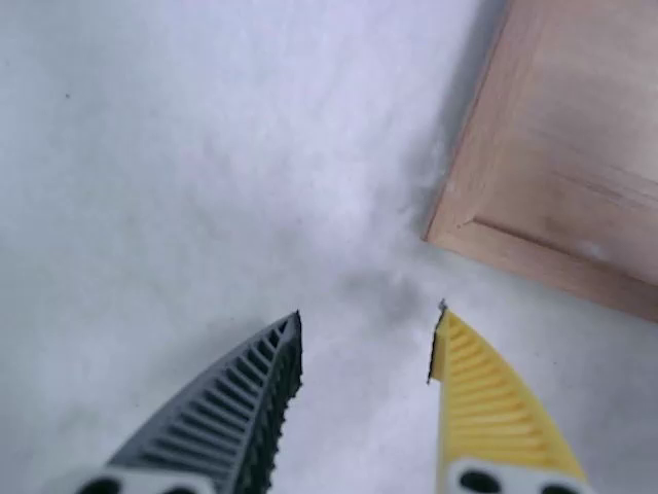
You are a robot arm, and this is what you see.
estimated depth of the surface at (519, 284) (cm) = 14.1
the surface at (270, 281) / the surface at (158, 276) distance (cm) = 3.5
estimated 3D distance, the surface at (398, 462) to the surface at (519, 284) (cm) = 6.8
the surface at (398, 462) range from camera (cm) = 14.8
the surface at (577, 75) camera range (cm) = 13.1
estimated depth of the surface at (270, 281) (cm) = 14.5
